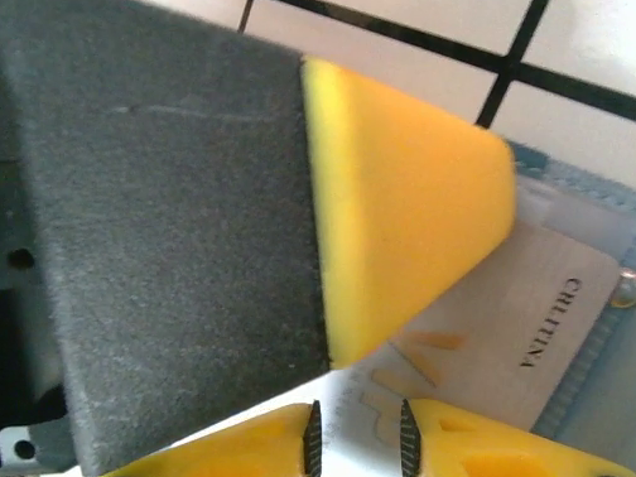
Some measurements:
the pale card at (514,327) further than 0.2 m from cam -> No.
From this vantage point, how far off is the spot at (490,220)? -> Approx. 0.075 m.
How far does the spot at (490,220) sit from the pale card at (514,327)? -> Approx. 0.034 m.
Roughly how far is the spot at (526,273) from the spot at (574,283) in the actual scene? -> Approx. 0.009 m.
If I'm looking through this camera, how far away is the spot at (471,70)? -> Approx. 0.107 m.
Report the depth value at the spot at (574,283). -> Approx. 0.090 m.
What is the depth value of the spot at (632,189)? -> Approx. 0.083 m.
